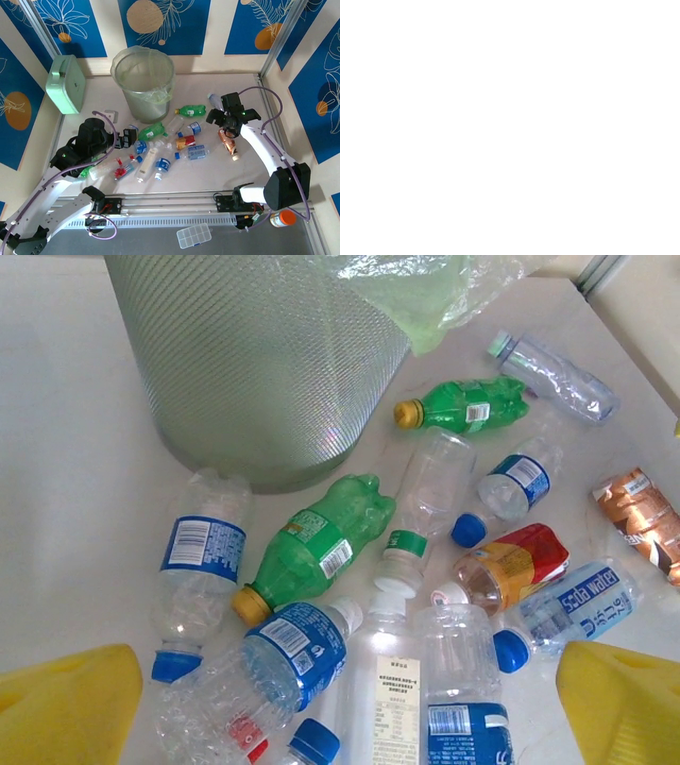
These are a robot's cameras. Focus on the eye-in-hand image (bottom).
Prompt: Does the yellow cap at pixel [251, 606] lie closer than 0.1 m to the tips of the claw?
(a) Yes (b) No
Response: b

